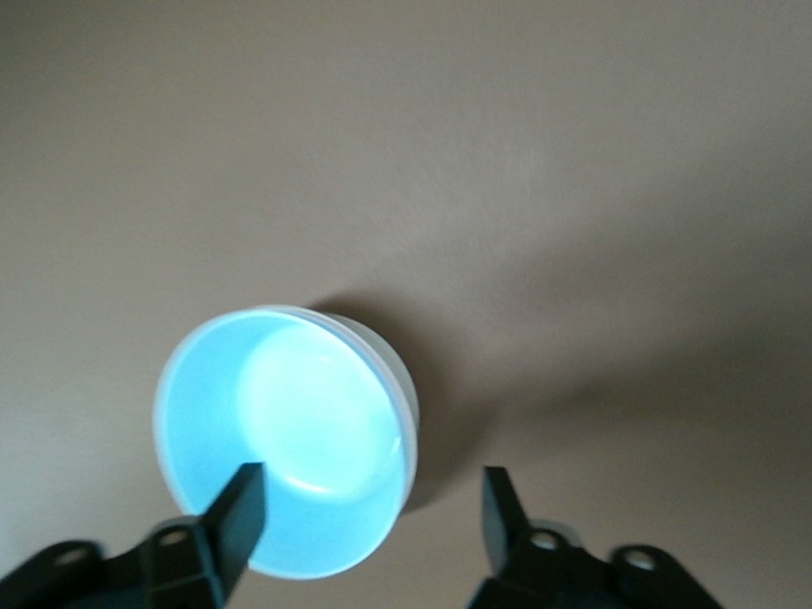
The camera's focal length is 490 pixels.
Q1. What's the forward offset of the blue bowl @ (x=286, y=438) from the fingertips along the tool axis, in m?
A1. Roughly 0.098 meters

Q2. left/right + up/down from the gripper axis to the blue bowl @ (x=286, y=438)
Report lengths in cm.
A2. Left by 5.4 centimeters; down by 2.2 centimeters

